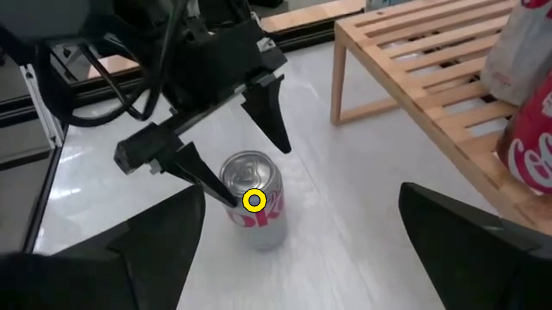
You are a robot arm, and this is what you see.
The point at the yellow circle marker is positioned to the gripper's left.
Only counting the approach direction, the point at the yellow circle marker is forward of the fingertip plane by 5 inches.
